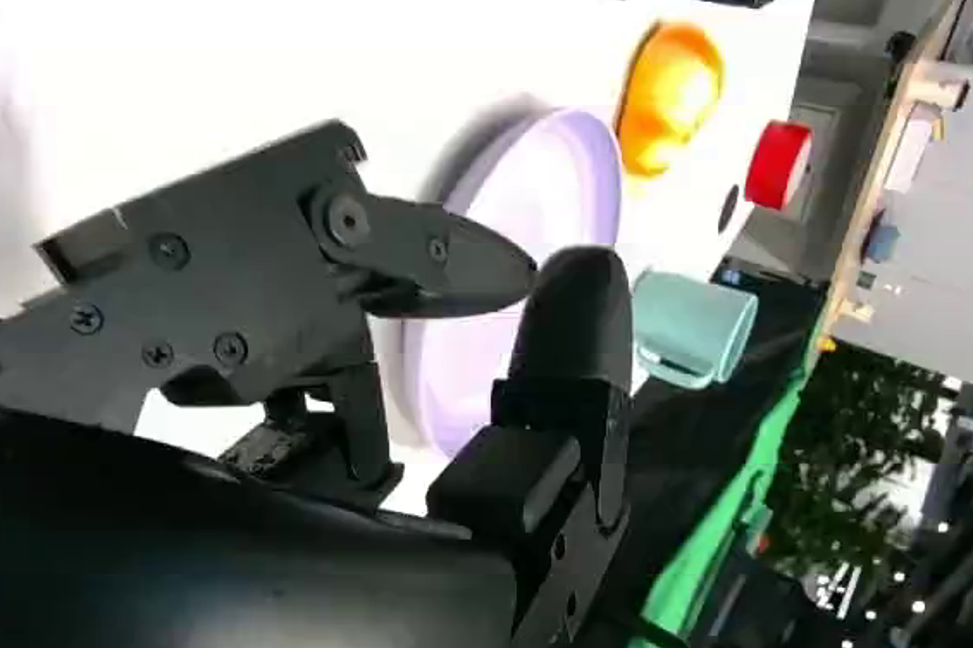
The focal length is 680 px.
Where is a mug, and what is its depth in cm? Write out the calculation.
Pixel: (698, 331)
Edges: (673, 384), (699, 281)
Size in the image = √((699 − 673)² + (384 − 281)²) = 106 px
Actual size ≈ 9.3 cm
Depth = focal length × actual size / size in the image = 680 × 9.3 / 106 = 59.7 cm
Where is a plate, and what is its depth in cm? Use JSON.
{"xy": [543, 186], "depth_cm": 37.1}
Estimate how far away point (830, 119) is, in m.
1.945
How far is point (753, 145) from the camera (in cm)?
76.1
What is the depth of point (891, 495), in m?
4.752
